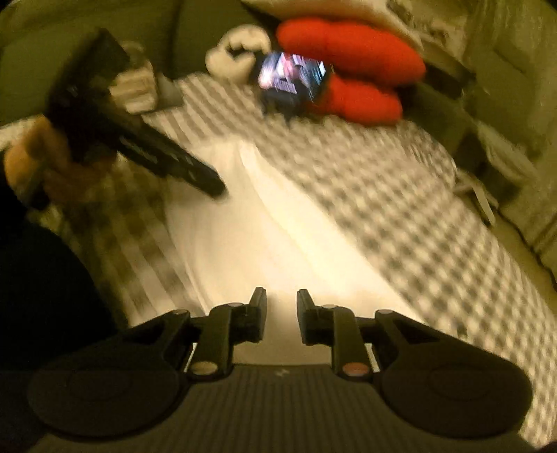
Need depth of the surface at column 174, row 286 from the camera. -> Roughly 18.6 cm from the viewpoint.
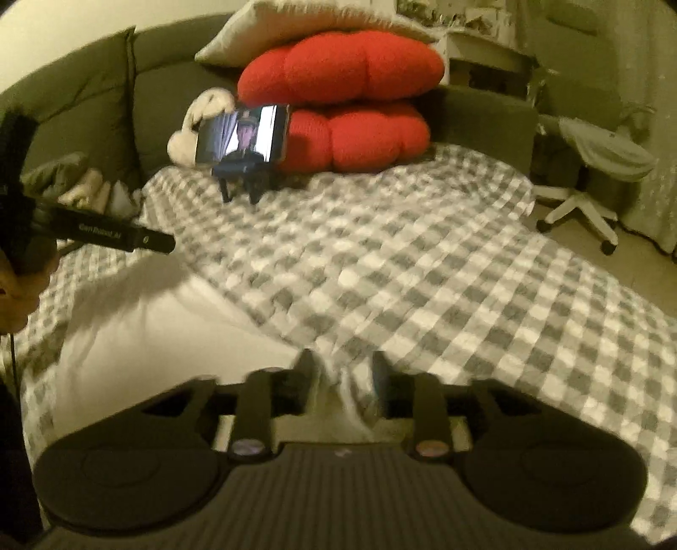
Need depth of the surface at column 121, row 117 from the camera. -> Roughly 51.5 cm from the viewpoint.
